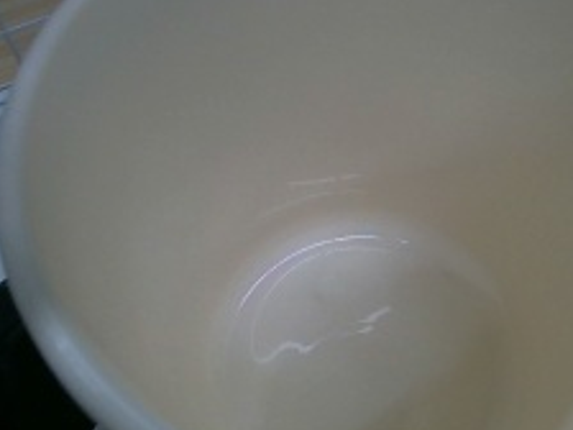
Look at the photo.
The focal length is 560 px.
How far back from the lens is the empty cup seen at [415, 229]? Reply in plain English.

Close to 14 cm.

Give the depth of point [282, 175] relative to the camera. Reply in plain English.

It's 12 cm away.

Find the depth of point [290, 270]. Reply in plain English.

Its depth is about 14 cm.

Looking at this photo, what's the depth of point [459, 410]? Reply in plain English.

The camera is 11 cm from point [459, 410].

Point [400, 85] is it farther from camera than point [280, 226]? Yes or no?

No

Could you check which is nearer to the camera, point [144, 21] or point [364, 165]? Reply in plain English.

Point [144, 21] is nearer.

